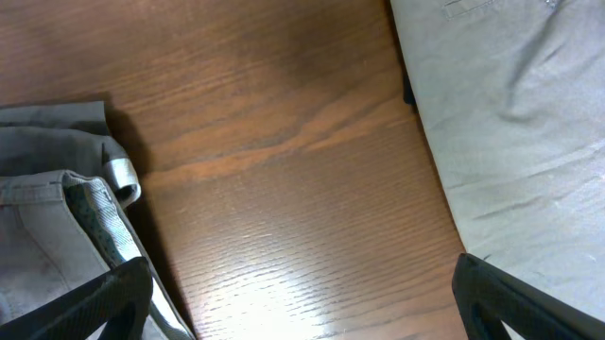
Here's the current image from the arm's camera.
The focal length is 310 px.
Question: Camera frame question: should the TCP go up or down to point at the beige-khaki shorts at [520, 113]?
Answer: up

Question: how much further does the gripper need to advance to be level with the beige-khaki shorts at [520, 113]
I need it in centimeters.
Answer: 15.3 cm

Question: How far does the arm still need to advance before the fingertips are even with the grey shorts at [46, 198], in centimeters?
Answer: 12.0 cm

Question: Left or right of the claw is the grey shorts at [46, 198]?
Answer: left

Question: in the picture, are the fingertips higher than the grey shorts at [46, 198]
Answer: no

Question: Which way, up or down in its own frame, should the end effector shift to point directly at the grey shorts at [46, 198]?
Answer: down

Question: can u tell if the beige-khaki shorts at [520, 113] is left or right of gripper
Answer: right

